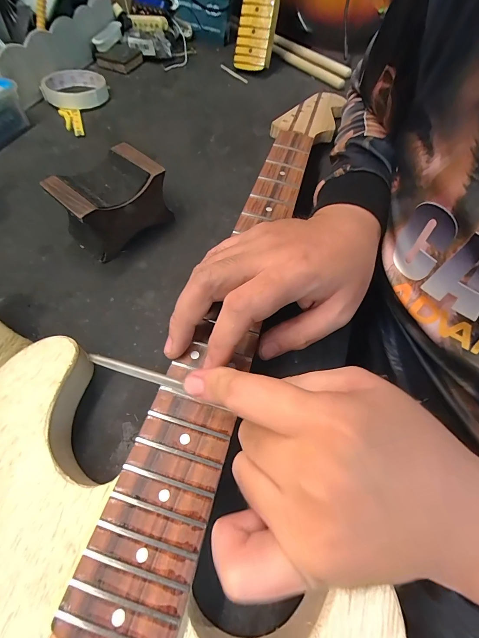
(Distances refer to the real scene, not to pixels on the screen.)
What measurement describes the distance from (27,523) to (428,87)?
357mm

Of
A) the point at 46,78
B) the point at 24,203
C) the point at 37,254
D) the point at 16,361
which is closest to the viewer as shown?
the point at 16,361

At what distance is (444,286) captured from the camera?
21.1 centimetres

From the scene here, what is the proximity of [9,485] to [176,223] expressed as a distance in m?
0.26

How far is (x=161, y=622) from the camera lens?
0.14 metres

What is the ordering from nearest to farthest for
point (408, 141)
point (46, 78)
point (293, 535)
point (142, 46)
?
point (293, 535)
point (408, 141)
point (46, 78)
point (142, 46)

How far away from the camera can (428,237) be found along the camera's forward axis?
212 mm

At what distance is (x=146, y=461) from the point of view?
17.1 cm

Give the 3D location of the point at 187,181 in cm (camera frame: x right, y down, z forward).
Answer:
(-6.4, -16.9, 36.5)

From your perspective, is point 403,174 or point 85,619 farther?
point 403,174

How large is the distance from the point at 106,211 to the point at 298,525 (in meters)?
0.26

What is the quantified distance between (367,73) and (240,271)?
0.26m

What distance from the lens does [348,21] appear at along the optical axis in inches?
21.20

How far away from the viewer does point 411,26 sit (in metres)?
0.20

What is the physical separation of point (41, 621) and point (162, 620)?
58 millimetres

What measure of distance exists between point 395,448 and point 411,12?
280 mm

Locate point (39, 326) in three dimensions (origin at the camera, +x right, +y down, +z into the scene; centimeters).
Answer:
(-17.3, 0.7, 25.6)

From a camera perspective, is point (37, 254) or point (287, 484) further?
point (37, 254)

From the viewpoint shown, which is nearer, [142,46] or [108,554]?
[108,554]

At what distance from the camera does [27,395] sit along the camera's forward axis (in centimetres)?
19.1

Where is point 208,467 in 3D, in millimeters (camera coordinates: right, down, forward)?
(-18, 87, 173)

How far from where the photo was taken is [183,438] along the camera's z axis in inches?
7.06

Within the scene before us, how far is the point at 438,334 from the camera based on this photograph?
22.3 cm
